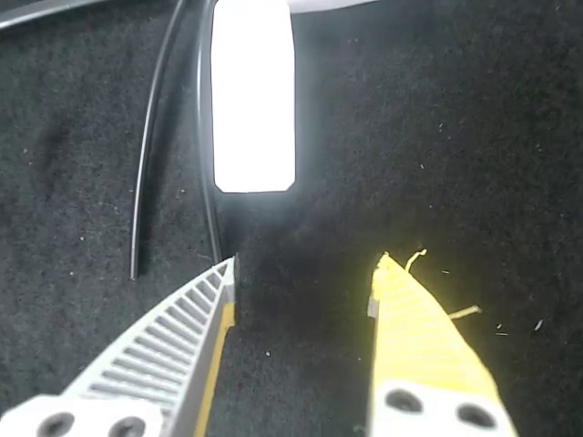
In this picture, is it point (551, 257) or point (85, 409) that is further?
point (551, 257)

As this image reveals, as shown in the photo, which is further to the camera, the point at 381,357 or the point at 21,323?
the point at 21,323

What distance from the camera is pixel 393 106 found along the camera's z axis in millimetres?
135

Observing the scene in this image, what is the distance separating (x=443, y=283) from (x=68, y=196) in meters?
0.13

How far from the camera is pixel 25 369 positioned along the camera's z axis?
144 mm

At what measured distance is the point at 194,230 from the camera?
0.456 ft

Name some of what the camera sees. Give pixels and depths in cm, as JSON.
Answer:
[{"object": "white block", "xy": [253, 96], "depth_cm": 10.6}]

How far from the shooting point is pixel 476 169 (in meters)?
0.14

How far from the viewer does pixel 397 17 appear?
132mm

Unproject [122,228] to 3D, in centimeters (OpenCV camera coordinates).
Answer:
(-5.3, 0.5, 13.9)

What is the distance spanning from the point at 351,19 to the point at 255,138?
5.6 centimetres

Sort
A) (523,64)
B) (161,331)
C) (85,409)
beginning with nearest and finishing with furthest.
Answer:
(85,409) < (161,331) < (523,64)

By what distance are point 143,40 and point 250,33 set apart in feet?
0.15

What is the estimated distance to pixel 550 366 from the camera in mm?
144

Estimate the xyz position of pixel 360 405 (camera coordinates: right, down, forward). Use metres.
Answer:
(0.028, 0.067, 0.144)

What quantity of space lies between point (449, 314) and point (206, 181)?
0.308ft

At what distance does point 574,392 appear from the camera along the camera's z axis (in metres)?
0.14

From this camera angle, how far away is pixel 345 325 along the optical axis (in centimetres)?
14.2
